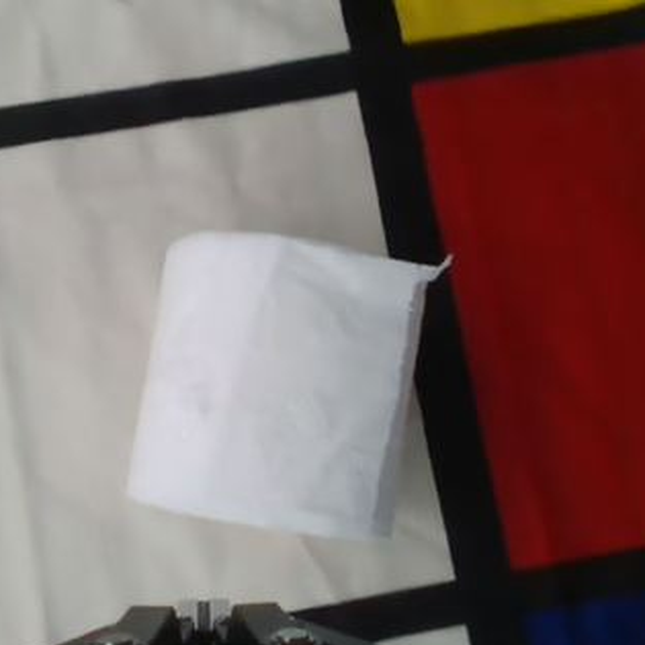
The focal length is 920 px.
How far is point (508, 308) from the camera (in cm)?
45.1
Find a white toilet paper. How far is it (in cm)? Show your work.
Position in the image: (277, 396)
Endpoints: (255, 524), (308, 242)
Size in pixels = sqrt((308 - 255)^2 + (524 - 242)^2) = 287 px
Actual size ≈ 10.5 cm
Depth = focal length * actual size / size in pixels = 920 * 10.5 / 287 = 33.7 cm
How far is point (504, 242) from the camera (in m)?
0.454
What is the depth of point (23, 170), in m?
0.448
